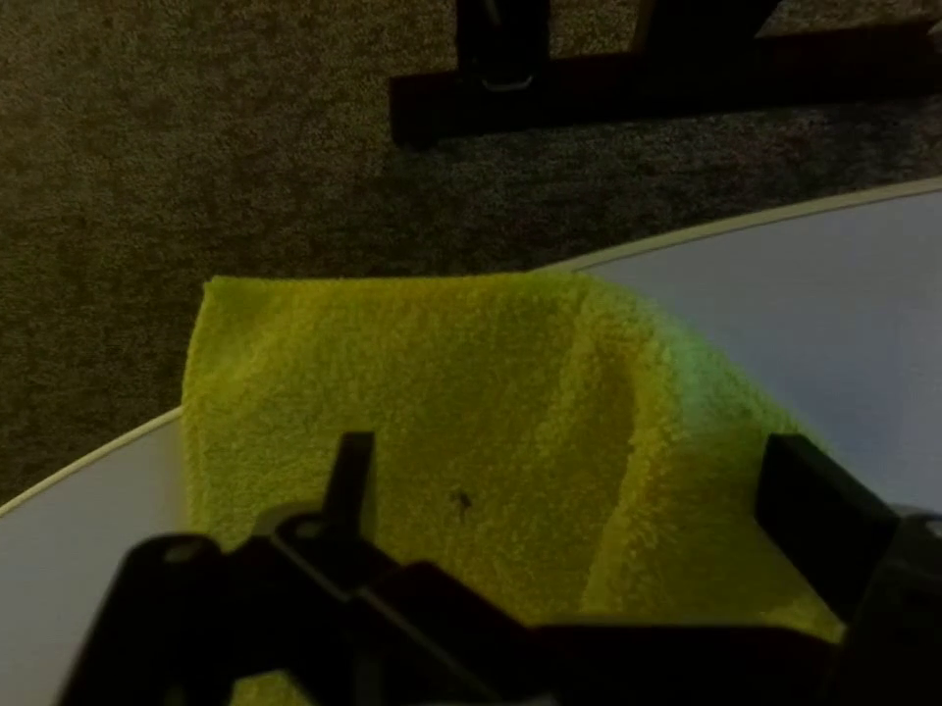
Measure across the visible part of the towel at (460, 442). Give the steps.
True span ~ 14.8 cm
Endpoints: (183, 427), (761, 459)
Apparent span = sqrt((761 - 183)**2 + (459 - 427)**2) = 579 px
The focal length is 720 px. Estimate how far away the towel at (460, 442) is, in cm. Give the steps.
Depth = focal length * true span / apparent span = 720 * 14.8 / 579 = 18.4 cm
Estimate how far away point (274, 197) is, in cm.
103.7
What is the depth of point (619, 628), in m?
0.096
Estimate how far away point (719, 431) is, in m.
0.161
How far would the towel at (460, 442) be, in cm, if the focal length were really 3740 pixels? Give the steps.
Depth = focal length * true span / apparent span = 3740 * 14.8 / 579 = 95.6 cm
